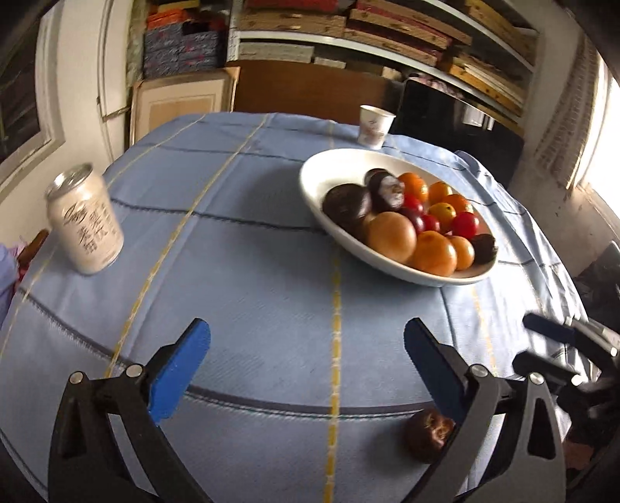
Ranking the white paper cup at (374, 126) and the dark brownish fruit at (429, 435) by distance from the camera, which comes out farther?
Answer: The white paper cup, it's more distant.
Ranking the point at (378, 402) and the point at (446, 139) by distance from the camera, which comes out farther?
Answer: The point at (446, 139), it's more distant.
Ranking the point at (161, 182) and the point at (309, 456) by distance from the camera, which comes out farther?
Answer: The point at (161, 182), it's more distant.
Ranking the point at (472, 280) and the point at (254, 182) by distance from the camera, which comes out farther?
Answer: The point at (254, 182), it's more distant.
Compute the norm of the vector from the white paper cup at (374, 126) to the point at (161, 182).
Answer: Around 398 millimetres, point to point.
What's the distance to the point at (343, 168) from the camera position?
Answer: 316 millimetres, roughly.
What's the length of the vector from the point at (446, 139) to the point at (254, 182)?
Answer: It's about 1276 millimetres.
